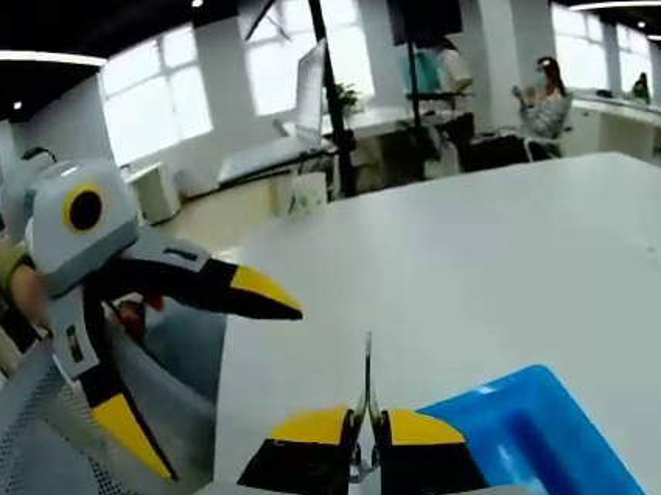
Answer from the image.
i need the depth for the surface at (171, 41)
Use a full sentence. By my estimate, the surface at (171, 41) is 314.4 centimeters from the camera.
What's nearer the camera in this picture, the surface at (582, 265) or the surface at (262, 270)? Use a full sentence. Looking at the surface at (582, 265) and the surface at (262, 270), the camera sits closer to the surface at (582, 265).
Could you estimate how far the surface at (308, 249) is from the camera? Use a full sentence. Measured from the camera, the surface at (308, 249) is 53.3 centimeters away.
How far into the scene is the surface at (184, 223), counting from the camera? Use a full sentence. The camera depth at the surface at (184, 223) is 327.0 centimeters.
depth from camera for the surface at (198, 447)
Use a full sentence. Measured from the camera, the surface at (198, 447) is 23.5 centimeters away.
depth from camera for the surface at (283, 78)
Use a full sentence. The distance from the camera to the surface at (283, 78) comes out to 352.8 centimeters.
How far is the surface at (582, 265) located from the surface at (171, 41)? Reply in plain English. Straight-line distance, the surface at (582, 265) to the surface at (171, 41): 447.5 centimeters.
